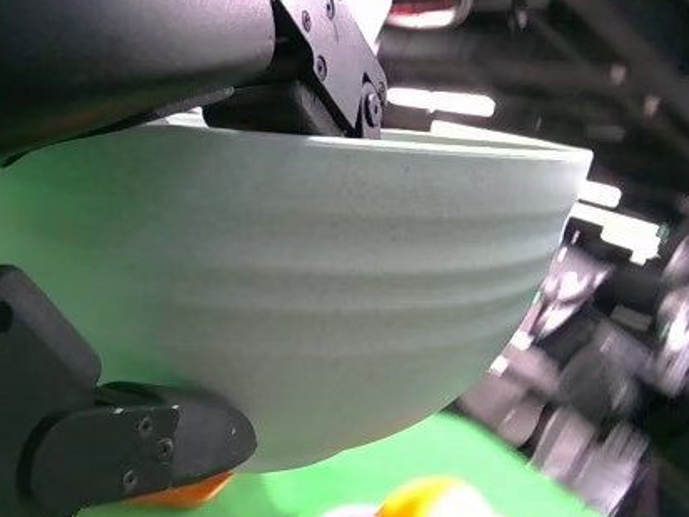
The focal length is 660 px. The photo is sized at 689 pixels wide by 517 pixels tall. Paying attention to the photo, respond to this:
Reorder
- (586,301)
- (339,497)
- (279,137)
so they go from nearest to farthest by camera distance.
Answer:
(279,137) → (339,497) → (586,301)

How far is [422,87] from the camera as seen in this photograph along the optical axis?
558.0cm

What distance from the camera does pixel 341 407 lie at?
12.0cm

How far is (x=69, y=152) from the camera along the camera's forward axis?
8.9 cm

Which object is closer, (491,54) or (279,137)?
(279,137)

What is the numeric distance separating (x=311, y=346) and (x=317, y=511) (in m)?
0.367

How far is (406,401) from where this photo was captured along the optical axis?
13.0cm

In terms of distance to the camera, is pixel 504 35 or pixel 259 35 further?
pixel 504 35

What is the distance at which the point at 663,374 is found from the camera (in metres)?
0.264

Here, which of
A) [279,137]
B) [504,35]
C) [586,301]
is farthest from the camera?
[504,35]

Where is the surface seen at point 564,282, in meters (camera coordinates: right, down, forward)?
(0.778, 0.085, 2.396)

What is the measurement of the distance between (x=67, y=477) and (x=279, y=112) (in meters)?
0.060

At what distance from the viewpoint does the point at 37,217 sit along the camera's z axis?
0.321 feet

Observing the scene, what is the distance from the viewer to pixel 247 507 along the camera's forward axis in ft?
1.311

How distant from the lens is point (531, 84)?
209.66 inches

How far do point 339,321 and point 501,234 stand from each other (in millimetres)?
33

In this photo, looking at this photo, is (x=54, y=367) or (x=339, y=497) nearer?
(x=54, y=367)

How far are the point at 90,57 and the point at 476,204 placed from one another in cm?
6.9

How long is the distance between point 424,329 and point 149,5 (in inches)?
3.01

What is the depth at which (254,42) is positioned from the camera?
0.071m

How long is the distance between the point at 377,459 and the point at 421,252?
0.513 meters

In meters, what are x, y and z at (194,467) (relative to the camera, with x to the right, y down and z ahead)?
(-0.022, 0.030, 0.092)

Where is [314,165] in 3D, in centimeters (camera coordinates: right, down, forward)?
(-0.4, -1.3, 9.2)
